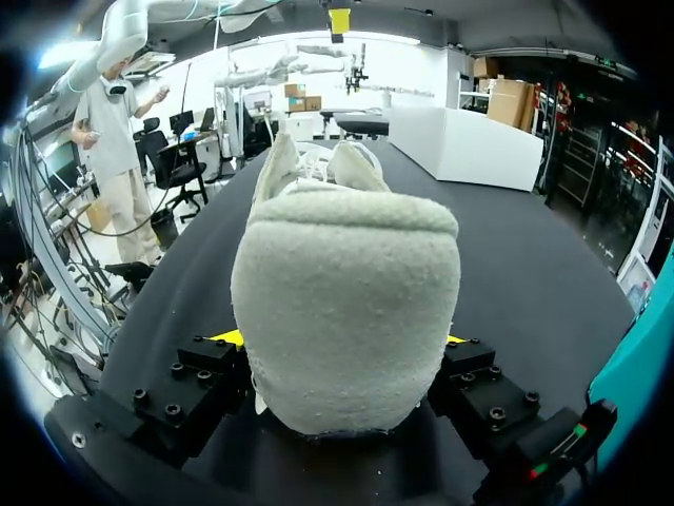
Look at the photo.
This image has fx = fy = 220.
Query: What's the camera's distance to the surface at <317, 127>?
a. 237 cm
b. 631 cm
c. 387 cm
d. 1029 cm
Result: c. 387 cm
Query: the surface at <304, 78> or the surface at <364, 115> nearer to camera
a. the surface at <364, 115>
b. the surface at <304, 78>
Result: a. the surface at <364, 115>
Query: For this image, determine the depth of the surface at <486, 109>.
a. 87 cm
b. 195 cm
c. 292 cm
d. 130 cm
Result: c. 292 cm
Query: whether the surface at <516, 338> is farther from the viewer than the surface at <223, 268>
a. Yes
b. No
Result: b. No
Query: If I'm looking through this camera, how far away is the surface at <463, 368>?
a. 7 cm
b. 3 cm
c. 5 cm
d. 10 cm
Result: a. 7 cm
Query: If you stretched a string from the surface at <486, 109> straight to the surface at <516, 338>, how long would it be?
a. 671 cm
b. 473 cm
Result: b. 473 cm
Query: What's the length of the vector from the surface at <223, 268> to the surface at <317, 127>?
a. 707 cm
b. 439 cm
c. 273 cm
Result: b. 439 cm
